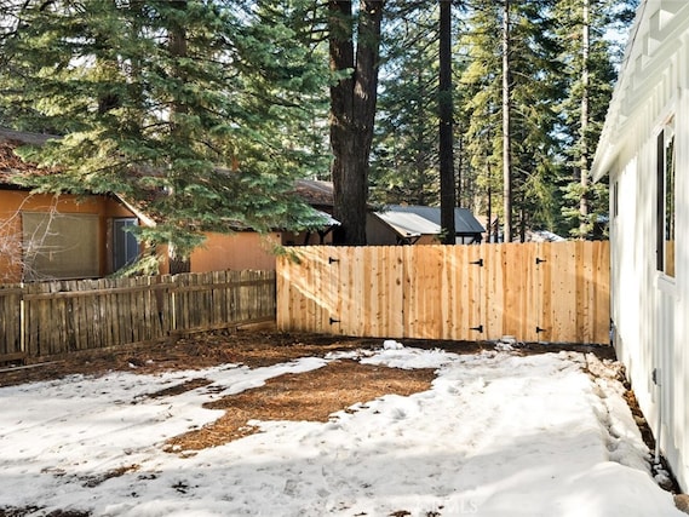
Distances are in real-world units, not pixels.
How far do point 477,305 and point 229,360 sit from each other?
407 centimetres

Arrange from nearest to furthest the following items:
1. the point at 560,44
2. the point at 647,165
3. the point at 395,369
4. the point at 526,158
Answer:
the point at 647,165 → the point at 395,369 → the point at 560,44 → the point at 526,158

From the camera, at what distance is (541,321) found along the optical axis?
8.60 m

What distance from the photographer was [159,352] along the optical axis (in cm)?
826

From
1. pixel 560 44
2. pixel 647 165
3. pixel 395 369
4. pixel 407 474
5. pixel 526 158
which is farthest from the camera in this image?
pixel 526 158

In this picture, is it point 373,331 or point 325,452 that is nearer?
point 325,452

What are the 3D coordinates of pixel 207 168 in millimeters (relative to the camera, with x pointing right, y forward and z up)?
(-2167, 8614, 1419)

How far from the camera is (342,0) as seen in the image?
11.6 metres

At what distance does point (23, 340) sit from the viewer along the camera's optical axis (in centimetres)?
723

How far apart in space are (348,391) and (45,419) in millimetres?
2961

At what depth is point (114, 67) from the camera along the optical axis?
397 inches

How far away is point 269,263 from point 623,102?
952 cm

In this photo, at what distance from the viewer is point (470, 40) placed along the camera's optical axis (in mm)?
20490

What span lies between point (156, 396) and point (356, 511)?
344 cm

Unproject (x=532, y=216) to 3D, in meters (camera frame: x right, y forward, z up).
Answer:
(9.44, 27.24, 2.13)

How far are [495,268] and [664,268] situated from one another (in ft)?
15.1

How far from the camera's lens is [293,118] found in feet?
31.1

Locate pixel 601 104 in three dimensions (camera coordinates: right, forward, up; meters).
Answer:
(8.69, 18.34, 5.21)

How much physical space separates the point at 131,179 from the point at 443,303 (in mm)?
5693

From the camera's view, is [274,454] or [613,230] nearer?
[274,454]

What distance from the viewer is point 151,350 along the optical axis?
27.5 feet

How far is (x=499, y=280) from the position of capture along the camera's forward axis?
877cm
